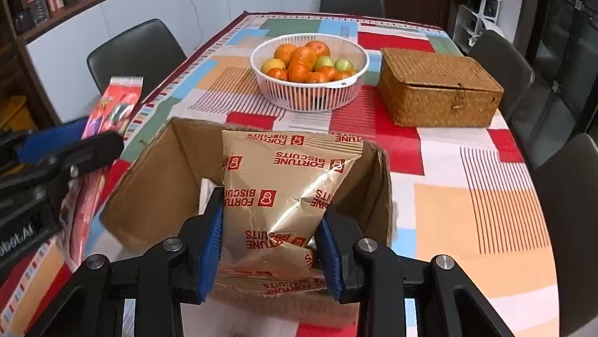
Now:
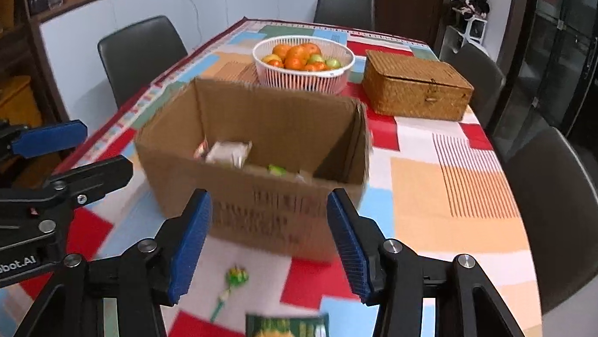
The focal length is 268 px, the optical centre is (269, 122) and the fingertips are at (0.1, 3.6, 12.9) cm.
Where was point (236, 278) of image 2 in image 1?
out of view
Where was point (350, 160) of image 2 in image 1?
[368, 213]
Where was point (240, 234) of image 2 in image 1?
[241, 298]
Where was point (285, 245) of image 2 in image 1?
[291, 309]
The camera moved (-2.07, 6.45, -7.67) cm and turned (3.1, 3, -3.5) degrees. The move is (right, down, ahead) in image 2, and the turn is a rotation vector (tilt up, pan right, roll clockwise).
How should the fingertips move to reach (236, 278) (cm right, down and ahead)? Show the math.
In image 1: out of view, so can't triangulate
Depth by eye: about 25.6 cm
Right of the camera: about -3.5 cm
Down from the camera: about 17.0 cm
Offset = (right, down, depth) - fingertips = (-3.5, 17.0, 25.6) - (0.1, 3.6, 12.9) = (-3.6, 13.4, 12.7) cm
Between the fingers? no
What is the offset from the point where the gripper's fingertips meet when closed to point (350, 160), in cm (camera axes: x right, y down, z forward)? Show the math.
In image 1: (368, 213)
Lens distortion: too large to triangulate
Depth by eye: about 32.0 cm
Right of the camera: about 10.1 cm
Down from the camera: about 4.7 cm
Offset = (right, down, depth) - fingertips = (10.1, 4.7, 32.0) - (0.1, 3.6, 12.9) = (10.0, 1.1, 19.1) cm
Between the fingers? no
